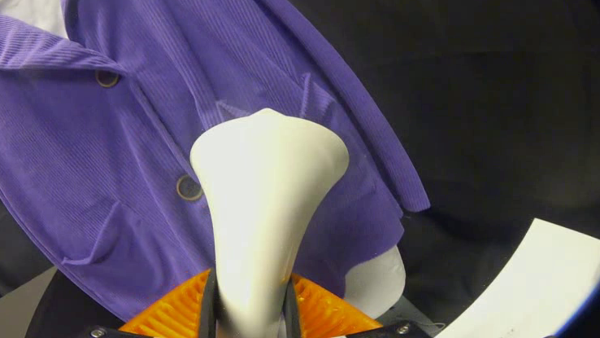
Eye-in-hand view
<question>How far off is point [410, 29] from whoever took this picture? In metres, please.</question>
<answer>Around 0.50 m.</answer>
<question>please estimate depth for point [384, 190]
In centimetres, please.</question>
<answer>Estimated at 24 cm.</answer>
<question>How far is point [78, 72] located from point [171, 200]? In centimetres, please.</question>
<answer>I'd say 14 cm.</answer>
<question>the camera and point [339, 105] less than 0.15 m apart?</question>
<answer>no</answer>
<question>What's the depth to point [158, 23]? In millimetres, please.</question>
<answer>It's about 149 mm away.</answer>
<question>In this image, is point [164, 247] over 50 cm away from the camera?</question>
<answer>no</answer>
